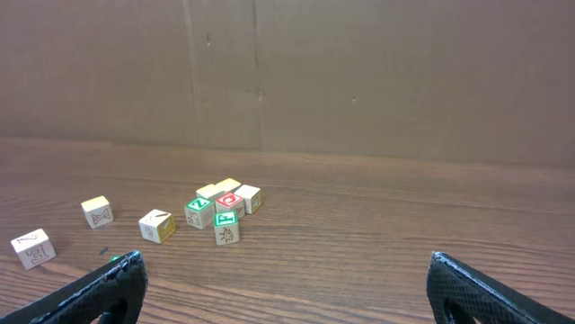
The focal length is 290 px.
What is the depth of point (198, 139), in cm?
67.1
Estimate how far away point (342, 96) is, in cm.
56.8
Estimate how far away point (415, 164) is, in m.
0.581
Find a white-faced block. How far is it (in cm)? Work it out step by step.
Location: (32, 246)
Edges: (26, 234), (41, 263)
Size in pixels = √((41 − 26)² + (263 − 234)²) = 33 px
Real size ≈ 3.9 cm
Distance from the camera = focal length × real size / size in pixels = 290 × 3.9 / 33 = 34.3 cm
